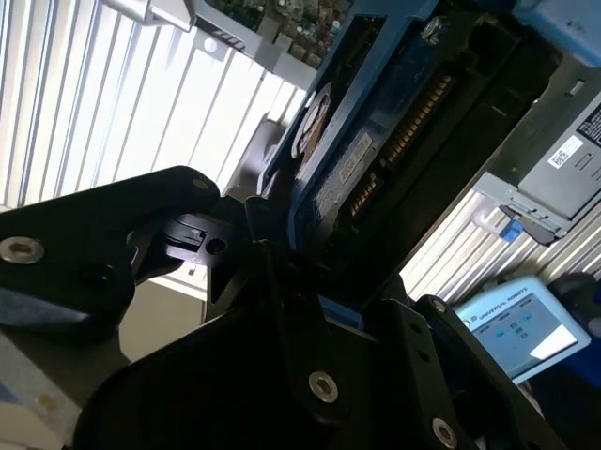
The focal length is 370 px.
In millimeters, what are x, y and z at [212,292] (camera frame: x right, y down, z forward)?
(-25, 20, 108)

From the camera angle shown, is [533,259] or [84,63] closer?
[84,63]

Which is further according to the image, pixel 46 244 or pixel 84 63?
pixel 84 63

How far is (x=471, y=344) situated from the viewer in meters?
0.110

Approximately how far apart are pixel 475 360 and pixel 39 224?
112 mm

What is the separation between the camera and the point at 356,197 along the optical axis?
0.336 ft

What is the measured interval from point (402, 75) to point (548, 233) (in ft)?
1.035

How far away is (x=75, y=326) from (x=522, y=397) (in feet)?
0.345

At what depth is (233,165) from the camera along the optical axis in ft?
1.551

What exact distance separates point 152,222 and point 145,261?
14 mm

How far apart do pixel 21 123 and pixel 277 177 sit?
1.464 ft

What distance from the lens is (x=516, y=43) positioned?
0.257ft

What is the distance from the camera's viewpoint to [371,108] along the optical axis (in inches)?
4.26

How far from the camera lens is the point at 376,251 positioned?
0.340ft

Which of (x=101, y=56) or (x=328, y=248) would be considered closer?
(x=328, y=248)

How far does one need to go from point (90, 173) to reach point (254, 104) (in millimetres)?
235

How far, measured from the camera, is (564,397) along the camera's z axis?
0.873 meters

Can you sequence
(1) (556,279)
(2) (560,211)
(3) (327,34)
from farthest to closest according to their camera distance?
(1) (556,279), (3) (327,34), (2) (560,211)

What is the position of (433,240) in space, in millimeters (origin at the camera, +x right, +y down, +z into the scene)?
(191, 25, 529)

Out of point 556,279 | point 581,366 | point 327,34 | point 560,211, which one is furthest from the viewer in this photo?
point 581,366

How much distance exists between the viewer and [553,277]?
0.572 metres

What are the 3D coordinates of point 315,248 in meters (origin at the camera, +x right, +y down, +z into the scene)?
(0.005, 0.008, 0.109)

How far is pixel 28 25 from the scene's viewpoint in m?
0.393
